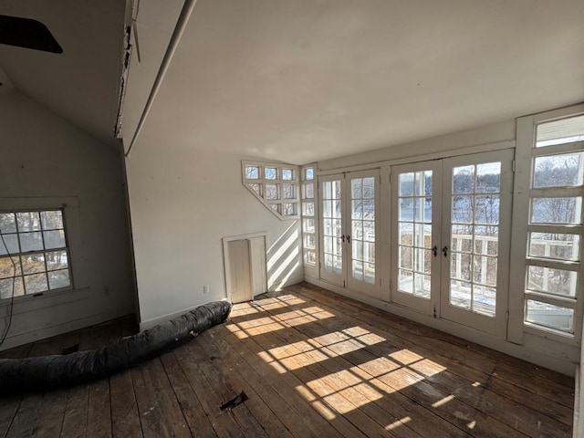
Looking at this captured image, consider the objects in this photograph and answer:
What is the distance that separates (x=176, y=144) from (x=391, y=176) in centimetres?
302

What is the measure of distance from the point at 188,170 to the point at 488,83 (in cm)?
347

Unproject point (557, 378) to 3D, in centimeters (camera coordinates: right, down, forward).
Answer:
(240, 143, 221)

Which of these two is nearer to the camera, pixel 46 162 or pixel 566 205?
pixel 566 205

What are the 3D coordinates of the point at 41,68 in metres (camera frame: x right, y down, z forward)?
(-2.32, -1.39, 2.27)

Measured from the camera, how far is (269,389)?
2234 mm

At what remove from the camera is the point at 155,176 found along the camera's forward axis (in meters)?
3.32

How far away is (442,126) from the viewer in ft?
8.71

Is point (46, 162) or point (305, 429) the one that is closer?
point (305, 429)

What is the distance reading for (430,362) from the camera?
2.50 metres

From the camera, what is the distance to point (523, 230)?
242cm

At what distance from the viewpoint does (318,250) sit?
15.6ft

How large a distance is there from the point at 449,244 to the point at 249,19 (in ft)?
9.82

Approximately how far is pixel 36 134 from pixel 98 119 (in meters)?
1.18

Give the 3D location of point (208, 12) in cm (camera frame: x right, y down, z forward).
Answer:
(-41, -100, 119)

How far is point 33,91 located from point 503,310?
19.3ft

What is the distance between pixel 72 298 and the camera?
3.51 m

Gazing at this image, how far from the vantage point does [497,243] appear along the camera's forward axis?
259 cm

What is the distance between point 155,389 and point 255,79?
9.35 ft

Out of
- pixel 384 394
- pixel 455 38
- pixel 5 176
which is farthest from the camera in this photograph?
pixel 5 176

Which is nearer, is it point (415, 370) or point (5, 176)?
point (415, 370)

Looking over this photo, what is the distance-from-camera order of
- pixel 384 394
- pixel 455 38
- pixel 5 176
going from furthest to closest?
pixel 5 176, pixel 384 394, pixel 455 38

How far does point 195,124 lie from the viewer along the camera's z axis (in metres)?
2.71
